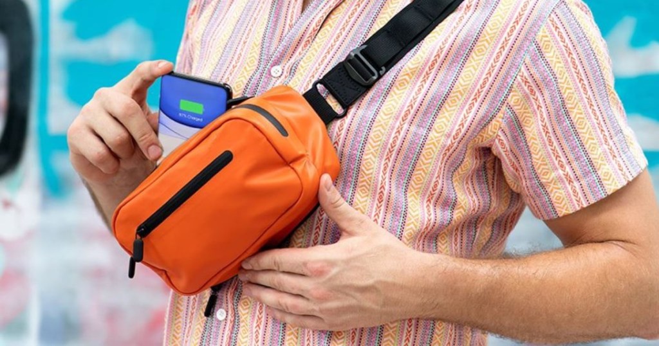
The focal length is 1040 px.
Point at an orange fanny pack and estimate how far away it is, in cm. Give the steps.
Location: (228, 191)
Edge pixels: (130, 274), (320, 118)
Size in the image = sqrt((320 - 130)**2 + (274 - 118)**2) = 246 px
Actual size ~ 22.8 cm
Distance = focal length * actual size / size in the image = 1040 * 22.8 / 246 = 96.4 cm
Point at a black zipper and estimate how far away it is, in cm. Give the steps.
Location: (174, 206)
Edge pixels: (129, 276), (227, 150)
Size in the image = sqrt((227 - 129)**2 + (276 - 150)**2) = 160 px
Actual size ~ 14.8 cm
Distance = focal length * actual size / size in the image = 1040 * 14.8 / 160 = 96.2 cm
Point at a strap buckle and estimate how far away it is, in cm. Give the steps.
Location: (362, 65)
Edge pixels: (349, 53), (374, 83)
Size in the image = sqrt((374 - 349)**2 + (83 - 53)**2) = 39 px
Actual size ~ 3.9 cm
Distance = focal length * actual size / size in the image = 1040 * 3.9 / 39 = 104.0 cm
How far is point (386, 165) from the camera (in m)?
1.032
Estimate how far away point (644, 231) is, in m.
1.032
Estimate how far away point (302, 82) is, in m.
1.054
